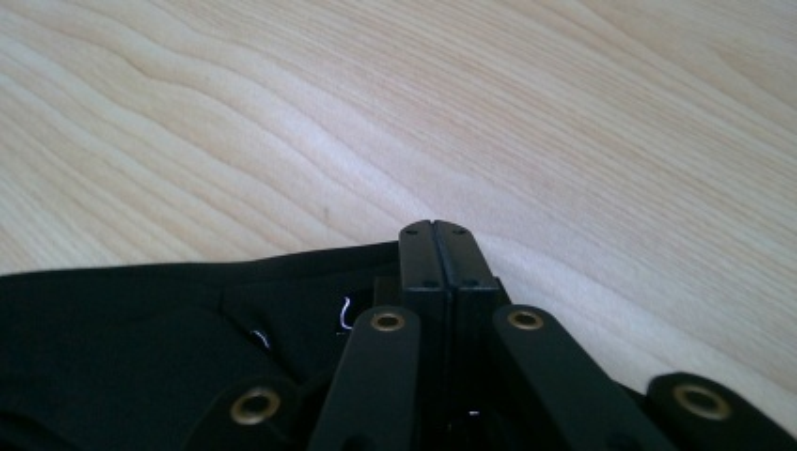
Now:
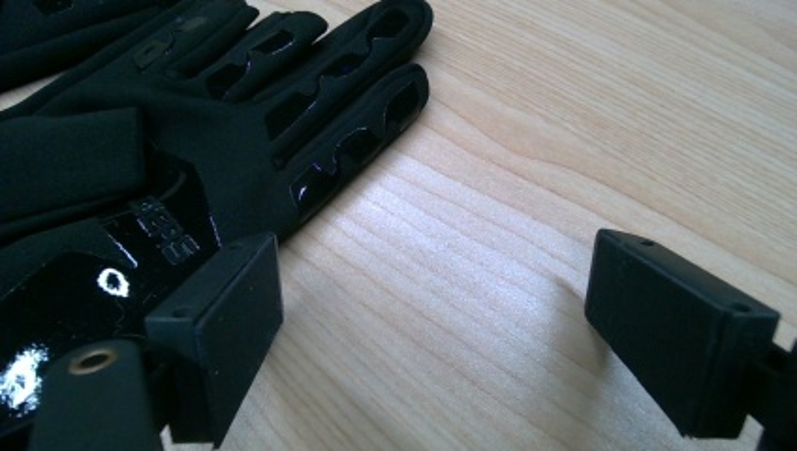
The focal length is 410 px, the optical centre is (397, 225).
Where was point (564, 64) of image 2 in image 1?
[510, 114]
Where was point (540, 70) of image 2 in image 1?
[484, 123]
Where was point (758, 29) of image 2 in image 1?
[712, 53]
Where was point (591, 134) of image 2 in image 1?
[535, 197]
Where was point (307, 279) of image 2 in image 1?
hidden
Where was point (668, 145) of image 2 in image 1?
[614, 204]
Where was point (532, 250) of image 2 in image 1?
hidden
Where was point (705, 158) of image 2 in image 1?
[651, 217]
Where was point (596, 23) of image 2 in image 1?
[545, 58]
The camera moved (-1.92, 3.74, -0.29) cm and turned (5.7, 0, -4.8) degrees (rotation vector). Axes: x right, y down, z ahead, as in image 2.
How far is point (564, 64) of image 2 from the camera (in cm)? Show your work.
Match in image 1: (510, 114)
Lens distortion: small
With the camera's turn undone = (510, 114) rotated by (-5.7, 0, 4.8) degrees = (515, 166)
Shift in y = 166 - 64 = 102 px
Pixels from centre = 166 - 225 = -59 px
Depth = (focal length * move down - pixels from centre * move ahead) / shift = (410 * 3.74 - (-59) * (-0.29)) / 102 = (1533.4 - 17.11) / 102 = 1516.29 / 102 = 14.9 cm
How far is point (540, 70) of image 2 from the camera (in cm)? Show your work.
Match in image 1: (484, 123)
Lens distortion: small
With the camera's turn undone = (484, 123) rotated by (-5.7, 0, 4.8) degrees = (489, 173)
Shift in y = 173 - 70 = 103 px
Pixels from centre = 173 - 225 = -52 px
Depth = (focal length * move down - pixels from centre * move ahead) / shift = (410 * 3.74 - (-52) * (-0.29)) / 103 = (1533.4 - 15.08) / 103 = 1518.32 / 103 = 14.7 cm
